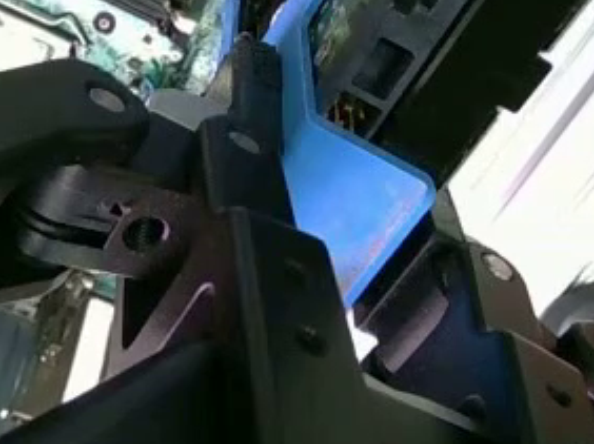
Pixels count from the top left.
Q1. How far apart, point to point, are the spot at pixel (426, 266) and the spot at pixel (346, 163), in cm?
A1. 2.3 cm

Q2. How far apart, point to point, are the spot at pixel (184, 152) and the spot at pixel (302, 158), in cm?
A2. 1.9 cm

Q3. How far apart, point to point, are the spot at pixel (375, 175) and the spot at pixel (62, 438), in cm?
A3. 7.1 cm

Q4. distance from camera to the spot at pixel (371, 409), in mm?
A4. 79 mm

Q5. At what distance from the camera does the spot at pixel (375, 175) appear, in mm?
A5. 127 mm

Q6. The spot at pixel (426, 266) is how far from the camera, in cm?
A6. 13.5 cm

